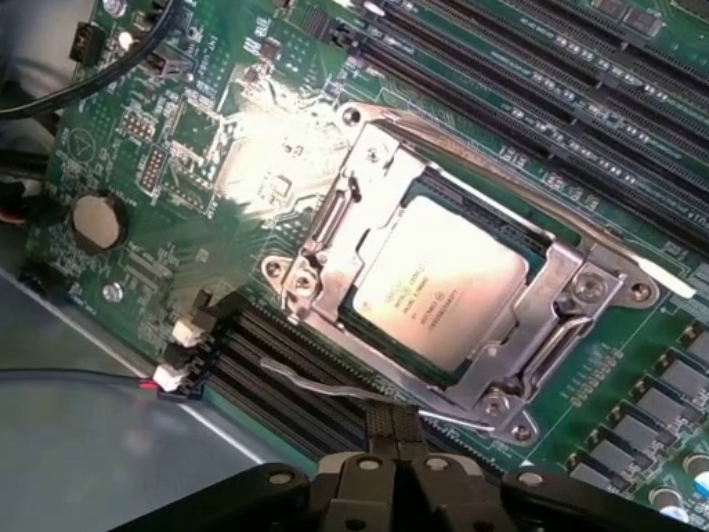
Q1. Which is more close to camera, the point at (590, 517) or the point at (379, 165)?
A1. the point at (590, 517)

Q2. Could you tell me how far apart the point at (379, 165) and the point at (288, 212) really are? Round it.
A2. ~4 centimetres

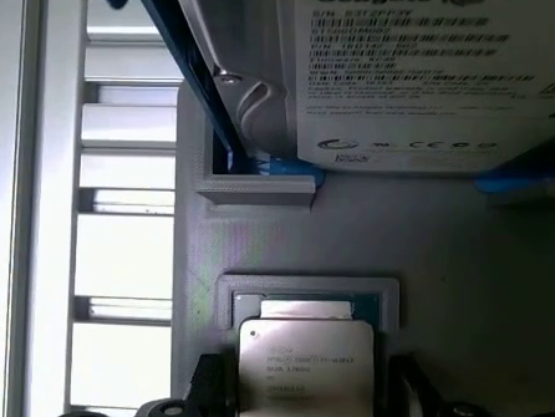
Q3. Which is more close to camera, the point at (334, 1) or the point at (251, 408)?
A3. the point at (334, 1)

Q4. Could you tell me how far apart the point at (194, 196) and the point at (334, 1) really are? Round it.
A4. ~12 centimetres

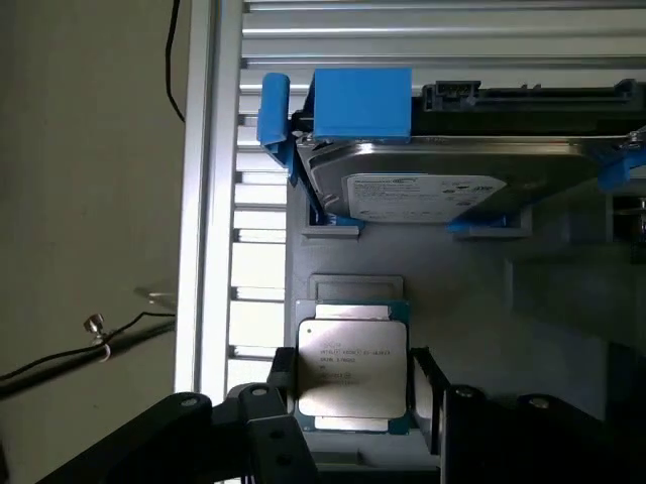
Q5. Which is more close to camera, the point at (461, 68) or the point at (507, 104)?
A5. the point at (507, 104)

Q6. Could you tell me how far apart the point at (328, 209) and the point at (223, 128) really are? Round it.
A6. ~11 centimetres

